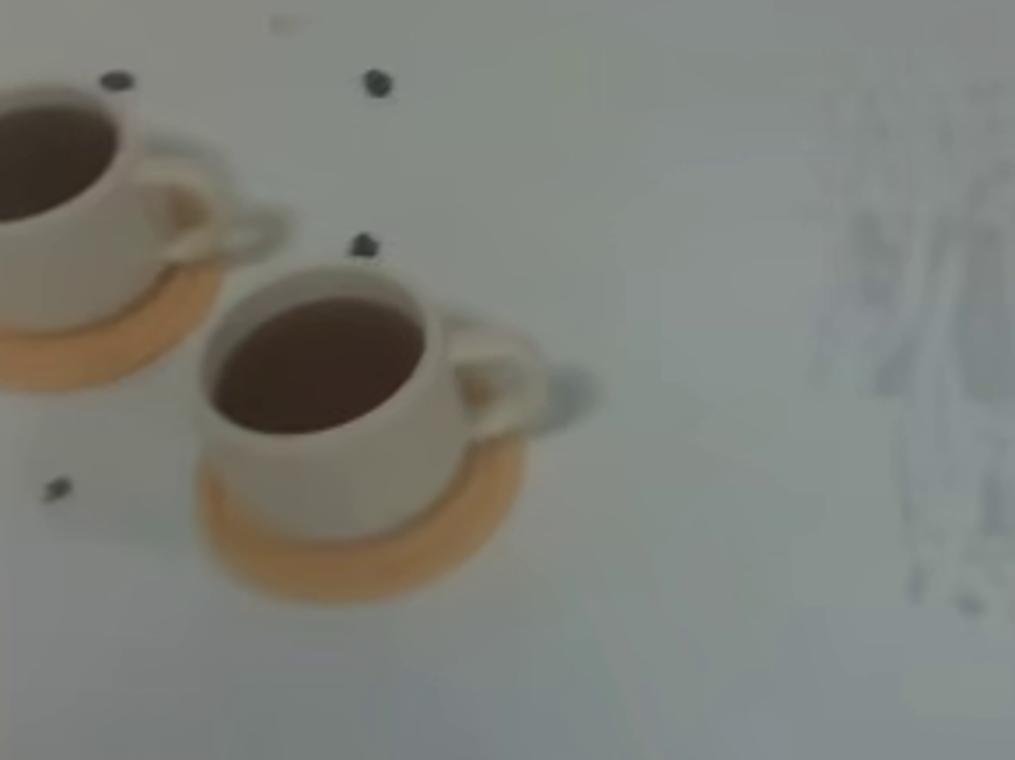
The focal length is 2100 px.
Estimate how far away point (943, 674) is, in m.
0.417
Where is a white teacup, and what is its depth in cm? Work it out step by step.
Location: (344, 422)
Opposite edges: (227, 491), (444, 314)
Apparent span = sqrt((444 - 227)^2 + (491 - 314)^2) = 280 px
True span ≈ 5.9 cm
Depth = focal length * true span / apparent span = 2100 * 5.9 / 280 = 44.2 cm
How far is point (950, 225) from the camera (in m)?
0.500
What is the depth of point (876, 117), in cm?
53.0
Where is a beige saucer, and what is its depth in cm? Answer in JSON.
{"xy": [103, 351], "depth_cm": 50.2}
